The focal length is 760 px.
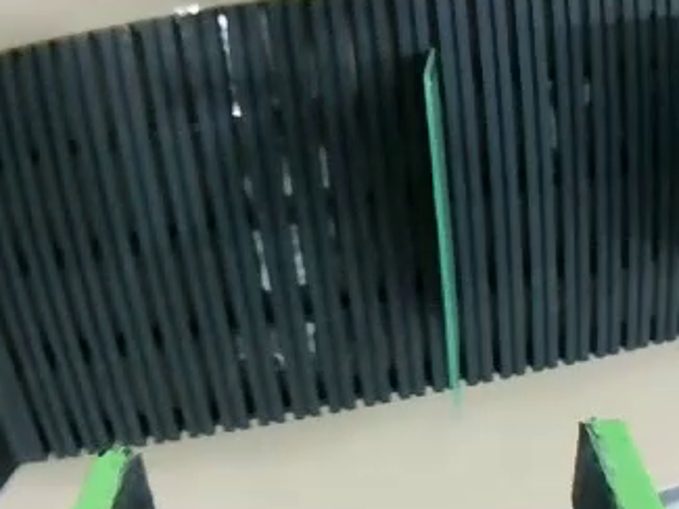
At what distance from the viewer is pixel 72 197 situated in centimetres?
27.9

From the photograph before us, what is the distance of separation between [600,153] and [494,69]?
59mm

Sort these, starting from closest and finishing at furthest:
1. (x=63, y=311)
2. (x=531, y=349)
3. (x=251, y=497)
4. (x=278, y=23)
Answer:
(x=278, y=23) → (x=63, y=311) → (x=531, y=349) → (x=251, y=497)

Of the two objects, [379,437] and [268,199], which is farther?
[379,437]

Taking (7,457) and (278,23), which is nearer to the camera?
(278,23)

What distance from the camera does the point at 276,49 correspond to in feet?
0.89

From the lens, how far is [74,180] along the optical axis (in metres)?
0.28

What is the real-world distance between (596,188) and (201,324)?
0.17 meters

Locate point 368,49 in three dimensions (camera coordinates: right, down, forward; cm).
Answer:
(1.0, -7.7, 27.7)

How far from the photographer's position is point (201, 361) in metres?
0.31

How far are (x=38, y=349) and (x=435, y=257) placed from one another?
0.555 ft

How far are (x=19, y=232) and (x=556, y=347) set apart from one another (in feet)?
0.78

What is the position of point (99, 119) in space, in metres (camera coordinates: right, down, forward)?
(-0.090, -0.050, 0.271)

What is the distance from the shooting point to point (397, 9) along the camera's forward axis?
0.894 ft

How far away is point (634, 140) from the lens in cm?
30.2

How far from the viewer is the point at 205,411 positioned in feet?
1.03

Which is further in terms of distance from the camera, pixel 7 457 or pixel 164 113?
pixel 7 457

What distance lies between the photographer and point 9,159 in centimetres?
27.1

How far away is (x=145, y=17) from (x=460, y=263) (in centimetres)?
16.2

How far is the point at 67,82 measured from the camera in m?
0.27

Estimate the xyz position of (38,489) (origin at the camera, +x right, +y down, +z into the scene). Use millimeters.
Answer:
(-151, 116, 344)

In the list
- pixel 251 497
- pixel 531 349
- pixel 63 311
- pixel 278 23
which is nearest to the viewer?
pixel 278 23

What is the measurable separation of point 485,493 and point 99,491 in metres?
0.30
